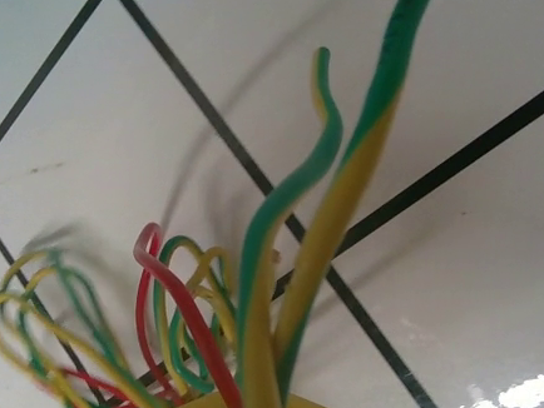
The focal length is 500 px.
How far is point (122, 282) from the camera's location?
0.158m

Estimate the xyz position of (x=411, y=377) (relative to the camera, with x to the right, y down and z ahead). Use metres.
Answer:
(0.036, 0.045, 0.127)

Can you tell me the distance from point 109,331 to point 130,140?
6.6 cm

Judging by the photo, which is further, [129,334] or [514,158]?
[129,334]

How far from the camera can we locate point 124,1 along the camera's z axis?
0.143 metres

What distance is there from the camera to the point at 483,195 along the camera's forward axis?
11.6cm

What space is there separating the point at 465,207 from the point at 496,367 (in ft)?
0.129

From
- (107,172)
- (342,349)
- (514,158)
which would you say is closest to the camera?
(514,158)

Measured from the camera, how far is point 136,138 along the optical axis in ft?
0.486

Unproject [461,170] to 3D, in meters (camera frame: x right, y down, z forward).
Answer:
(0.043, -0.007, 0.116)

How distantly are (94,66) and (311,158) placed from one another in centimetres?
7.5

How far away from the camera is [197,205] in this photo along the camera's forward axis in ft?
0.471

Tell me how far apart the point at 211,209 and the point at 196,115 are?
0.088 ft

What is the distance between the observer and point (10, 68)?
16.3cm

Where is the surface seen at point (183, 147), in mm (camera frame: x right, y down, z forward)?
(-26, -16, 142)

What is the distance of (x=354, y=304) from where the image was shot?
0.130 metres

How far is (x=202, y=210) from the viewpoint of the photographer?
14.3cm

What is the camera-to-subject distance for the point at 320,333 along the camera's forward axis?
135 mm

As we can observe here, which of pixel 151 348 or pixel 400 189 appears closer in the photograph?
pixel 400 189

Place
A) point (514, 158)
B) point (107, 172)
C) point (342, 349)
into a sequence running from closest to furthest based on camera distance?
point (514, 158)
point (342, 349)
point (107, 172)

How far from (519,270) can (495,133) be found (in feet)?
0.103

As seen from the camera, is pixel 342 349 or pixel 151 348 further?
pixel 151 348
